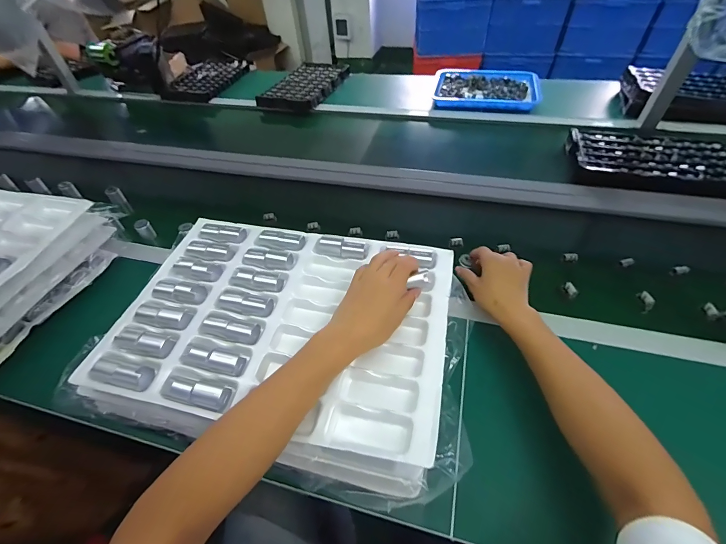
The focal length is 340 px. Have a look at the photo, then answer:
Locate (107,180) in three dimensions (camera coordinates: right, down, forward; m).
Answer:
(-1.055, -0.377, 1.412)

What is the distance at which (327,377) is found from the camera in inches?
15.39

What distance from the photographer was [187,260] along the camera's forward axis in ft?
1.790

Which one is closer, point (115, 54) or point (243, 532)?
point (243, 532)

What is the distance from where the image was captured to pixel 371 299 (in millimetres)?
421

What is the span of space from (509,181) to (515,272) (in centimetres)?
36.7

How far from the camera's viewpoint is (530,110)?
102.9 cm

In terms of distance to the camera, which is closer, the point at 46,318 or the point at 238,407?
the point at 238,407

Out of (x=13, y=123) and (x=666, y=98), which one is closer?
(x=666, y=98)

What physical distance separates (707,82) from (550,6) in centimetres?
166.4

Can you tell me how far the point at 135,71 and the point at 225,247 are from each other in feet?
3.995

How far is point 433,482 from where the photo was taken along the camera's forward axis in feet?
1.218

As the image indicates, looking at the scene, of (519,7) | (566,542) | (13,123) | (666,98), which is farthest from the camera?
(519,7)

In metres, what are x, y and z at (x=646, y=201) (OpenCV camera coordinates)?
(0.625, -0.155, 0.754)

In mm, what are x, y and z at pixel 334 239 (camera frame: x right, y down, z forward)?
(-45, -52, 552)

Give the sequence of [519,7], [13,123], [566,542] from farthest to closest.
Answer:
1. [519,7]
2. [13,123]
3. [566,542]

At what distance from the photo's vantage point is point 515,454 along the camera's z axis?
0.505 metres

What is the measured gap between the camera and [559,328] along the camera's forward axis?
66.7cm

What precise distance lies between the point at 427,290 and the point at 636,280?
1.287 feet

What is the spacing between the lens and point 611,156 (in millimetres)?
829

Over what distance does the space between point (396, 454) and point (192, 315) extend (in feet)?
1.092

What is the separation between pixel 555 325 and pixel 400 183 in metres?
0.495

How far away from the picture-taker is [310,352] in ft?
1.288
